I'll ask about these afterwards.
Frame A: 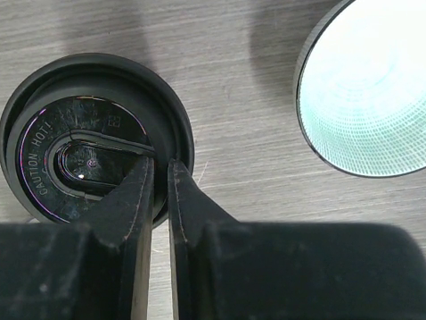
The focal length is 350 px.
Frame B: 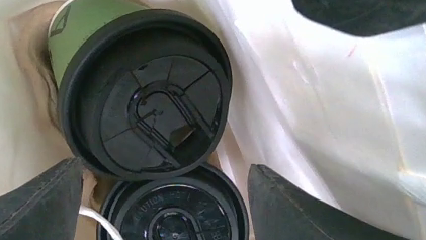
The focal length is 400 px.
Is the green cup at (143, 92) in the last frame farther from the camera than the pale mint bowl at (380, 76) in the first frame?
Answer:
no
